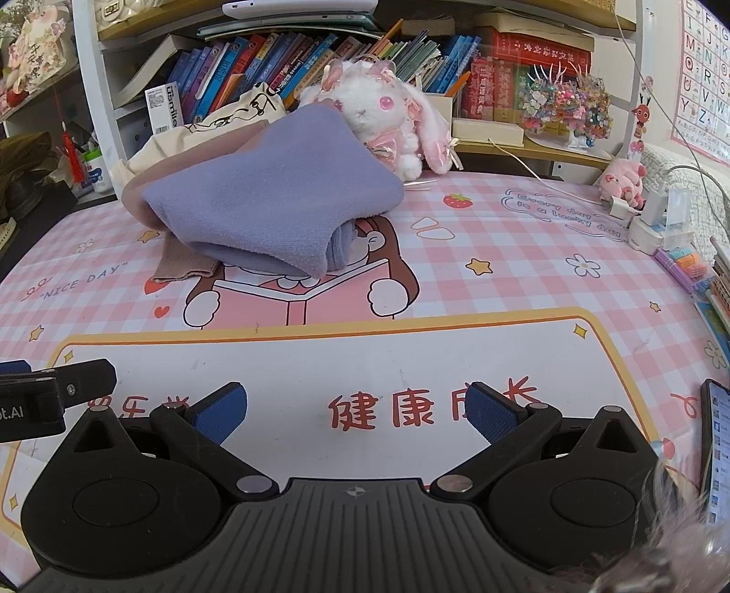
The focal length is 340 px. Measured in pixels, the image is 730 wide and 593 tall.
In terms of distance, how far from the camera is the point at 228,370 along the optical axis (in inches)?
8.91

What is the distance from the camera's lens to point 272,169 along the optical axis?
0.978 feet

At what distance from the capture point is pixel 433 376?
21.7 centimetres

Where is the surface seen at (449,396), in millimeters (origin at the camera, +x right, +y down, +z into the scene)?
(60, 58, 204)

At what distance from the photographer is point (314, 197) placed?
294mm

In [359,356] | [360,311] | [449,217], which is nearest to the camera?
[359,356]

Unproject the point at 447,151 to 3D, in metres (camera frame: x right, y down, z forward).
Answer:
(0.126, -0.206, 0.416)

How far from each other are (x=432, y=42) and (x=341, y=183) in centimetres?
34.8

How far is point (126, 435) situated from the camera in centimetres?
6.3

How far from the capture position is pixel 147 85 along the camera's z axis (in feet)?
1.374

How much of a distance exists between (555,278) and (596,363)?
103 mm

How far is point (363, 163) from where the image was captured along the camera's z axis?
349 mm

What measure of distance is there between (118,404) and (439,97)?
0.547 metres

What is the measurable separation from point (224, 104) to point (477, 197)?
43.5 cm

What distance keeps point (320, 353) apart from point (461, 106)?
47.3 centimetres

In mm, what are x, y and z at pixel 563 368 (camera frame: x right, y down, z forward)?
(151, 46, 211)

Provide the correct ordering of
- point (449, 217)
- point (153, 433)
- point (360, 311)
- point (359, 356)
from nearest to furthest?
1. point (153, 433)
2. point (359, 356)
3. point (360, 311)
4. point (449, 217)

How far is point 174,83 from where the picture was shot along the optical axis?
0.432m

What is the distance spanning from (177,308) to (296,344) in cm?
12.3

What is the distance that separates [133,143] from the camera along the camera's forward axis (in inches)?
20.71

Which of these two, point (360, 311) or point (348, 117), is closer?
point (360, 311)

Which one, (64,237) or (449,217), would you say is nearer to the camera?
(449,217)

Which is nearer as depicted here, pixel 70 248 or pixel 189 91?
pixel 70 248
